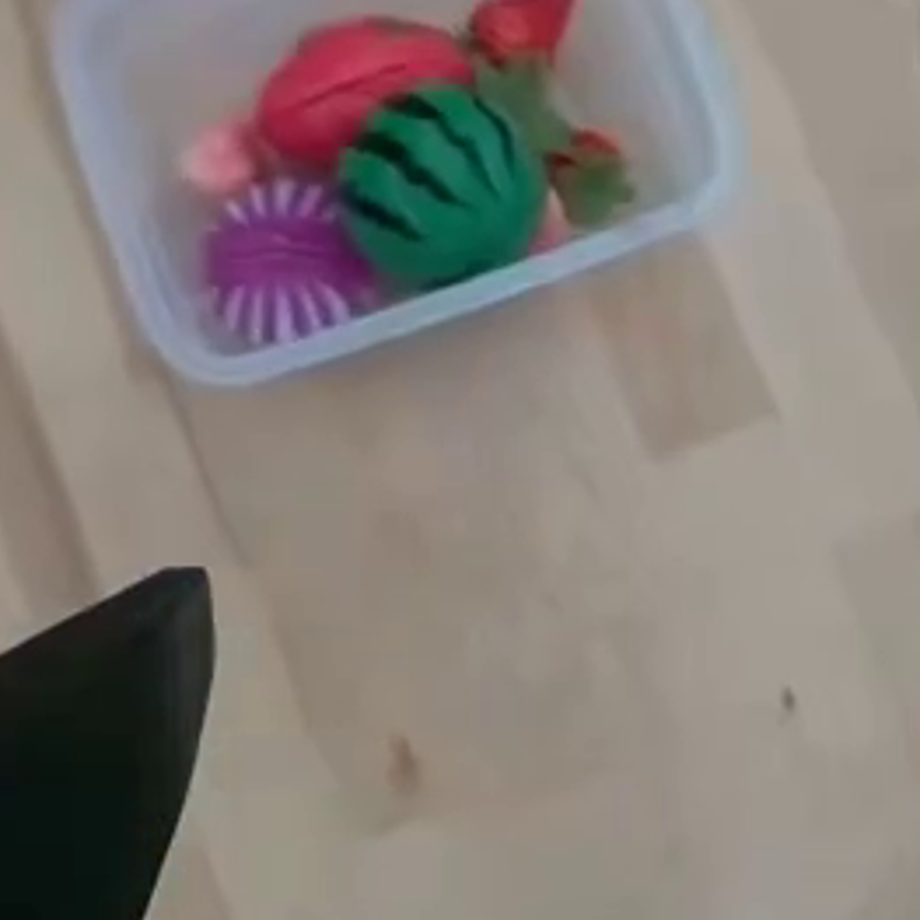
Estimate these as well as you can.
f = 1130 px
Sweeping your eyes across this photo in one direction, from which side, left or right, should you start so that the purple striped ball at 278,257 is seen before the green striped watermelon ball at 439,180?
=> left
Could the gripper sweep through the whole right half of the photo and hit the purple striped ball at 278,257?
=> no
